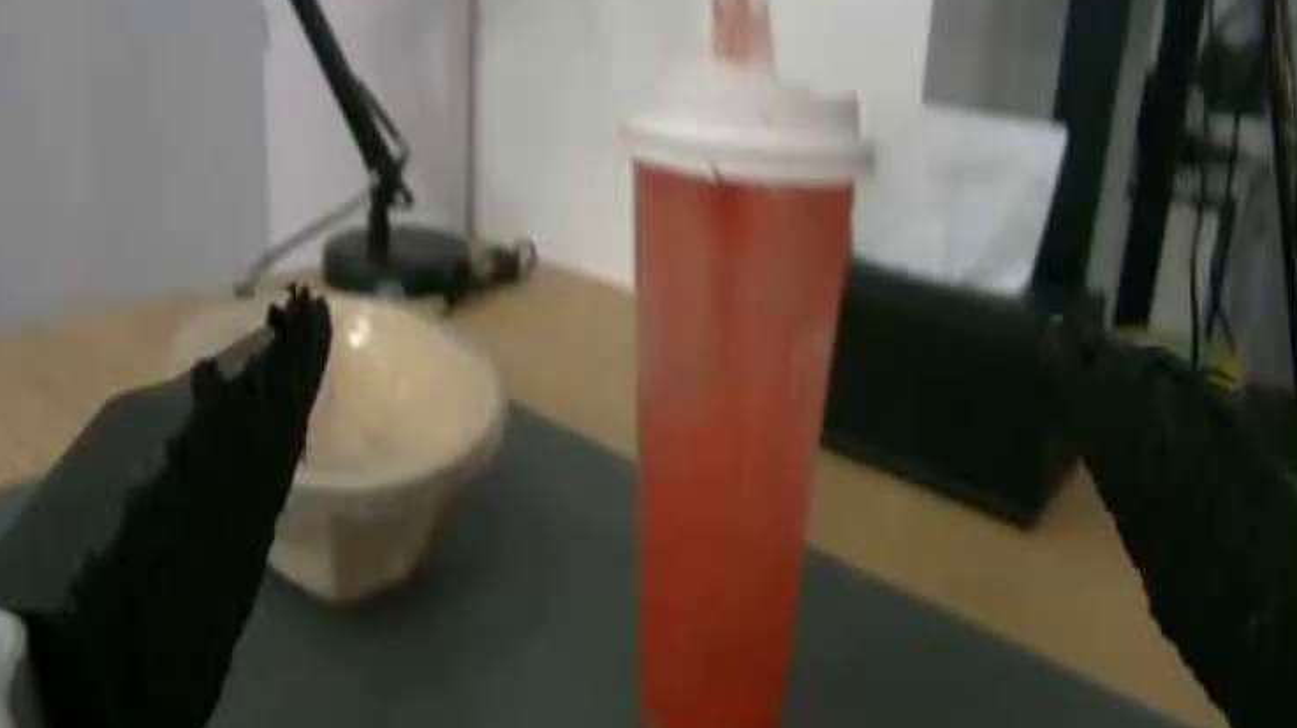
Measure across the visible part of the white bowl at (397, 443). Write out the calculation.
Physical size: about 14.5 cm
Edge pixels: (363, 597), (425, 319)
Size in pixels = sqrt((425 - 363)^2 + (597 - 319)^2) = 285 px
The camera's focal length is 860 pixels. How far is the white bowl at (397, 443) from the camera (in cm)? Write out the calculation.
Depth = focal length * physical size / size in pixels = 860 * 14.5 / 285 = 43.8 cm
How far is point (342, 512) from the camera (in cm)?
34.6
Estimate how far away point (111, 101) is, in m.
1.07
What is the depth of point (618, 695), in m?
0.37
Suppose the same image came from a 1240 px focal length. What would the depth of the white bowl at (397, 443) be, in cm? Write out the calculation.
Depth = focal length * physical size / size in pixels = 1240 * 14.5 / 285 = 63.1 cm
